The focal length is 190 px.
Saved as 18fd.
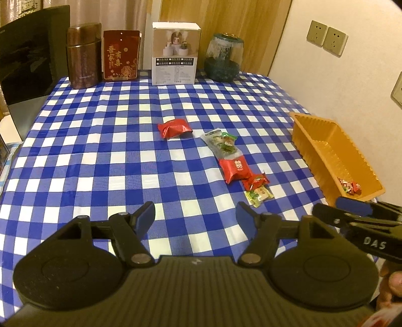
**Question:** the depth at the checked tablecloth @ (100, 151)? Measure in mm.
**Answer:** 319 mm

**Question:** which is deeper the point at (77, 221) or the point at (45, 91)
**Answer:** the point at (45, 91)

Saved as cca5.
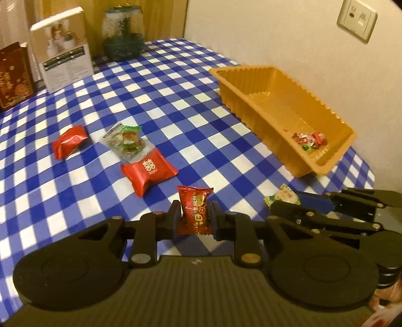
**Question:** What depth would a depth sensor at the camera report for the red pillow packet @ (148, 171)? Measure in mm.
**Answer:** 222 mm

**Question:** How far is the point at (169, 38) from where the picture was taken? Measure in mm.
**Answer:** 614 mm

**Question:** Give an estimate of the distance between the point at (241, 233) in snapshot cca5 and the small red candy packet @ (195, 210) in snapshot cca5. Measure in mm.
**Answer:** 68 mm

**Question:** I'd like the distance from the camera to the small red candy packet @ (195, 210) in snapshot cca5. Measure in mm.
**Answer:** 143 mm

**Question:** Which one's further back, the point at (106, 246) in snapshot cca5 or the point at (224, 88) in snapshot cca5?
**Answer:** the point at (224, 88) in snapshot cca5

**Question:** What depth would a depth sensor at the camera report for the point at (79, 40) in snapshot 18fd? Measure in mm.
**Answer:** 365 mm

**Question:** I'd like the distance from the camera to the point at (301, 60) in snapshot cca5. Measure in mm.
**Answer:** 373 mm

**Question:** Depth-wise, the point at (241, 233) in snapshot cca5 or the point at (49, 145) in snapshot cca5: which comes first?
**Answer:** the point at (241, 233) in snapshot cca5

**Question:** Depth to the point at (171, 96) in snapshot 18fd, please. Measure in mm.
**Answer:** 490 mm

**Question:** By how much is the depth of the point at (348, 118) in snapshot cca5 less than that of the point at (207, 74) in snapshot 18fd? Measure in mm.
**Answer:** 275 mm

